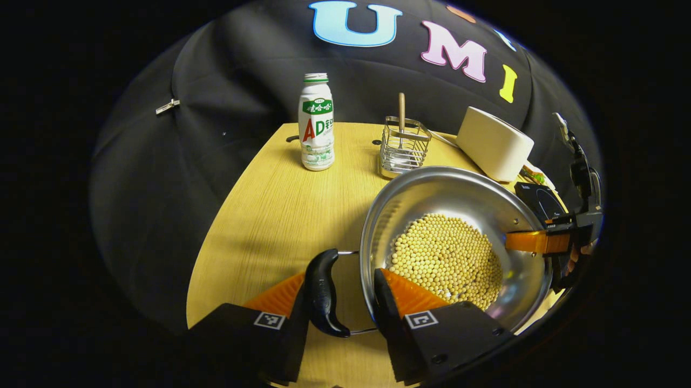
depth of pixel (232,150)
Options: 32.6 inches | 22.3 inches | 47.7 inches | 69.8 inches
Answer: 22.3 inches
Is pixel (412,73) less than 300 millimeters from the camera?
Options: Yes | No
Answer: No
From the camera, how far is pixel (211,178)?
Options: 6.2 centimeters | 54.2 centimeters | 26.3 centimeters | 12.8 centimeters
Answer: 54.2 centimeters
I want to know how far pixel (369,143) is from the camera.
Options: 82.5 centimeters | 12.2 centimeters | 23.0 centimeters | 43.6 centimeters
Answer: 43.6 centimeters
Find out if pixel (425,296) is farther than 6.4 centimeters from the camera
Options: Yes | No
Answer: Yes
